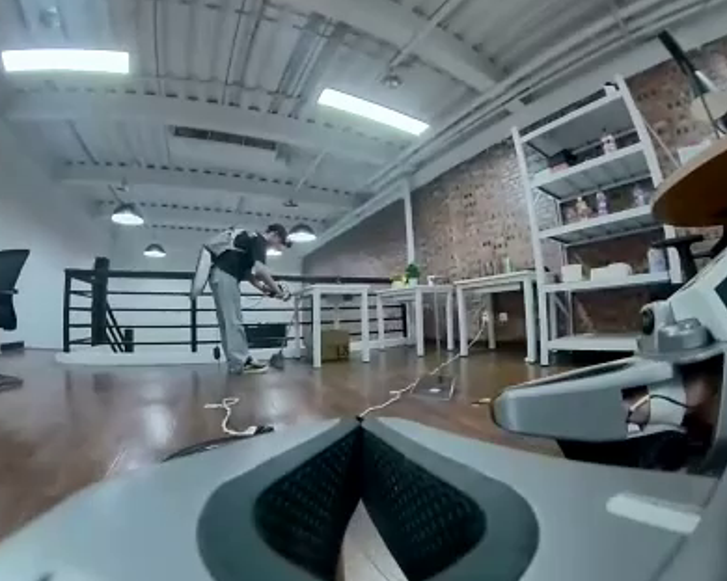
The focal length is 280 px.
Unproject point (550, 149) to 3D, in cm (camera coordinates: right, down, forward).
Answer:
(177.0, -131.5, 219.7)

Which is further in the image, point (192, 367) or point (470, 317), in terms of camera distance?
point (470, 317)

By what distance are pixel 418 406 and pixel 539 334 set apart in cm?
171.0

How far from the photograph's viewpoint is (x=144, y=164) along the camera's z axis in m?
3.758

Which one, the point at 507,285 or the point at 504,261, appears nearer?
the point at 507,285

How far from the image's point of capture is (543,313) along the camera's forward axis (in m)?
1.989

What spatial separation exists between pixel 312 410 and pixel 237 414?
14.76 inches

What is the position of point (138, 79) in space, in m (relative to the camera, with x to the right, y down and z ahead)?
(-2.388, -2.246, 2.044)

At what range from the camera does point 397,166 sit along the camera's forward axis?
406.8cm

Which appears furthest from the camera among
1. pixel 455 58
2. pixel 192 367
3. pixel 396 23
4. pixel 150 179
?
pixel 150 179

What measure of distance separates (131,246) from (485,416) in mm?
6641

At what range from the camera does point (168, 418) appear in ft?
3.699

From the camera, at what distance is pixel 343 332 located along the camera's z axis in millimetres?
3123

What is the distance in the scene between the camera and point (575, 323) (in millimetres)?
2261

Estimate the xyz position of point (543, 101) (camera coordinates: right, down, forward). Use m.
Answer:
(1.981, -2.060, 2.415)

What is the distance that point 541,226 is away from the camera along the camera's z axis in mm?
2568

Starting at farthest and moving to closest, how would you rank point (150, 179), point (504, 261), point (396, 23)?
point (150, 179) → point (504, 261) → point (396, 23)

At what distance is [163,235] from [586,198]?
697.4 cm

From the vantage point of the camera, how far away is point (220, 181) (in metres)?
4.505

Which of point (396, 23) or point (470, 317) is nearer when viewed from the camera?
point (396, 23)

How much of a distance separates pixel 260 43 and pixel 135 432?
3181 mm

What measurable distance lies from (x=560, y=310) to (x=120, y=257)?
7.285 meters

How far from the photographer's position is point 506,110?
2.796 metres
